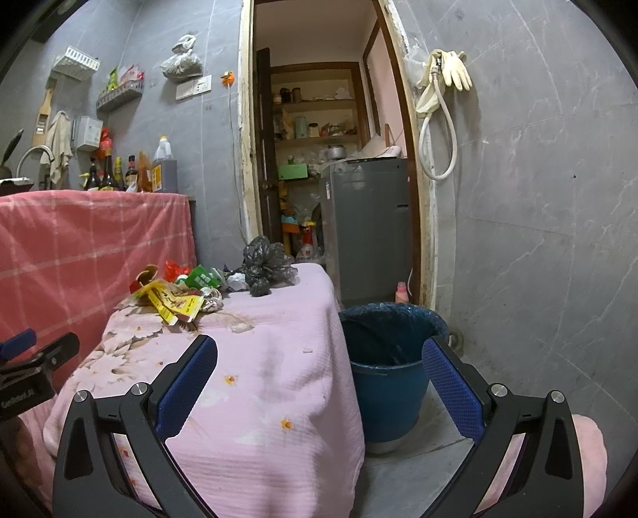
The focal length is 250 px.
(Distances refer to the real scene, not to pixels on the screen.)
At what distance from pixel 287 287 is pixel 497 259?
2.259 feet

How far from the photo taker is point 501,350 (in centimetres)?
62.2

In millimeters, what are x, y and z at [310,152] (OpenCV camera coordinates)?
(-59, -1005, 2017)

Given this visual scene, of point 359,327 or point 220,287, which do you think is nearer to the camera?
point 220,287

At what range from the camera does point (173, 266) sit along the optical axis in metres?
0.48

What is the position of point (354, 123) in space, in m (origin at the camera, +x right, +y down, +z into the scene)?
(0.355, -1.342, 2.026)

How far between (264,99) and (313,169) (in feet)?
2.40

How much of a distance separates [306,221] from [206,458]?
2.02 m

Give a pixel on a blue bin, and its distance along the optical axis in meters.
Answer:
(389, 359), 0.615 meters

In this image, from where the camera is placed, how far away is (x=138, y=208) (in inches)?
19.82

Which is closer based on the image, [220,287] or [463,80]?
[220,287]

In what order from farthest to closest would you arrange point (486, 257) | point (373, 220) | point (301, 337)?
point (373, 220) > point (486, 257) > point (301, 337)

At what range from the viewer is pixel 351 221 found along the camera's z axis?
4.211 ft

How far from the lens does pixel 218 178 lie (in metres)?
0.86

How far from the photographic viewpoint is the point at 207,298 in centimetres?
35.9

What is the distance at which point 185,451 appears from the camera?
12.5 centimetres

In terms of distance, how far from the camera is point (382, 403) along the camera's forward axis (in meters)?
0.41

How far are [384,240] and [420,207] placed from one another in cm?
39.4
